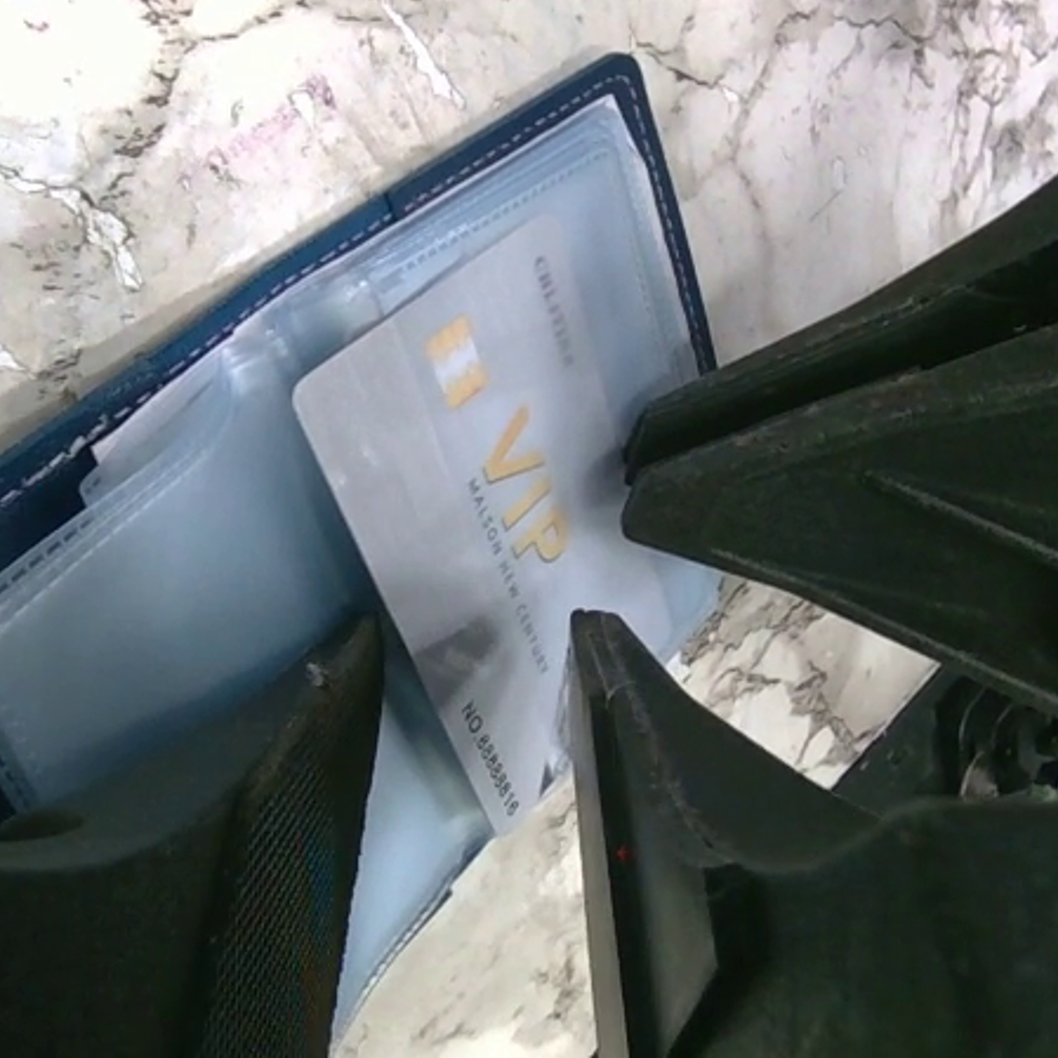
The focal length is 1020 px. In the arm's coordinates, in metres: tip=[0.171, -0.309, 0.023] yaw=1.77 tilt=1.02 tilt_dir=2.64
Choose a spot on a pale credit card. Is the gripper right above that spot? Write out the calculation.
Pale credit card: at (453, 415)
Going straight down, the gripper lands at: (458, 628)
Offset right in the image: about -0.001 m
Offset up in the image: about 0.032 m
Image right, in the arm's axes = (cos(yaw), sin(yaw)) = (cos(1.77), sin(1.77)) = (-0.198, 0.980)
Image up, in the arm's axes = (-sin(yaw), cos(yaw)) = (-0.980, -0.198)
Move = offset right * image right + offset up * image up = -0.001 * (-0.198, 0.980) + 0.032 * (-0.980, -0.198) = (-0.031, -0.007) m
Target = tip + move = (0.171, -0.309) + (-0.031, -0.007) = (0.140, -0.316) m
Distance to move = sqrt((-0.031)^2 + (-0.007)^2) = 0.032 m
Lined up (within 0.02 m)? 0.032 >= 0.02, so no
